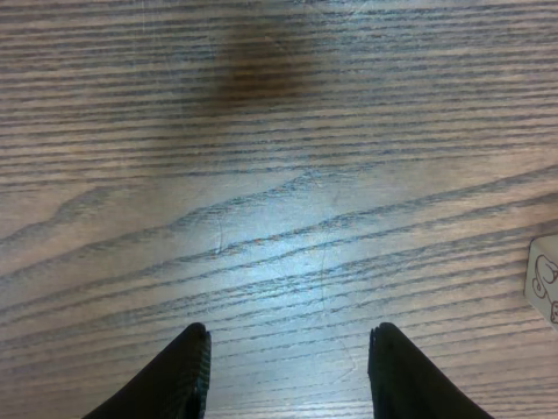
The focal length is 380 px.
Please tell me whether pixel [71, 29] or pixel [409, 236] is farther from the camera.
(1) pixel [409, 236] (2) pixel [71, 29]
1

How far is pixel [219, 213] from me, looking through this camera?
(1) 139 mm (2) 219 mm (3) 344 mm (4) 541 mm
1

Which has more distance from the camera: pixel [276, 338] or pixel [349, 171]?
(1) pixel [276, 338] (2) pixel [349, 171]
1

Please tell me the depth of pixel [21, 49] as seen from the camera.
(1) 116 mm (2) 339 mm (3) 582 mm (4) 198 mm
1

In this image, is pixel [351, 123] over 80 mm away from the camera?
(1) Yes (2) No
1

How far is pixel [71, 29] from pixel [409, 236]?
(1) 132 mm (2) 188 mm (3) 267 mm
1

